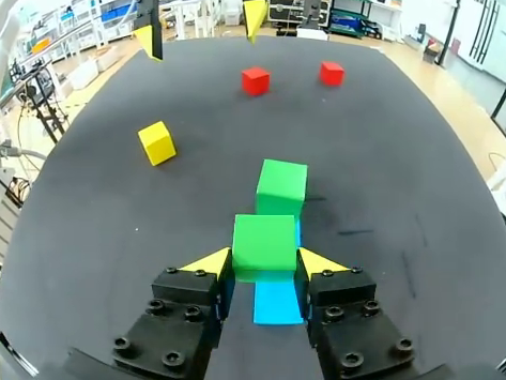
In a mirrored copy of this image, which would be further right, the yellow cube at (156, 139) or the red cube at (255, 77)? the yellow cube
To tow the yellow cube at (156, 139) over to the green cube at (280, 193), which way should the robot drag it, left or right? right
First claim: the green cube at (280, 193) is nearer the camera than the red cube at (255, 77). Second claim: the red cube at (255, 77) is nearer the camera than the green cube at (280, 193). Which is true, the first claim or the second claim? the first claim
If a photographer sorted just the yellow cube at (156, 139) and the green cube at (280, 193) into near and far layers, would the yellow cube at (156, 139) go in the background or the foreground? the background
